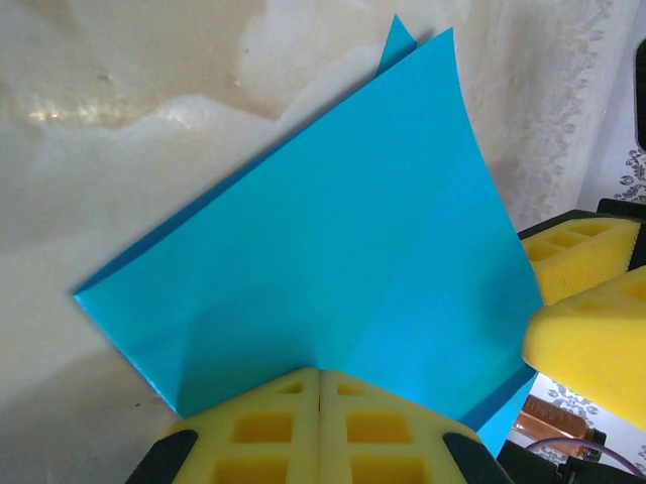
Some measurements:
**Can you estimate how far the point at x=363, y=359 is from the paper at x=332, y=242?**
3.5 cm

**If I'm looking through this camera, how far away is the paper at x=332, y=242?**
8.4 cm

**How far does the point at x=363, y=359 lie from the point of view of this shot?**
10.0 cm

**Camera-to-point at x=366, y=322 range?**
9.8 cm

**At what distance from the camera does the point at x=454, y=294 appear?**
11.6 cm

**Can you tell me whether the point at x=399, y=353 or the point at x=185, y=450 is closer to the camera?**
the point at x=185, y=450

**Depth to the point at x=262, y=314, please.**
7.5 cm

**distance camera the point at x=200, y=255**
6.1 cm

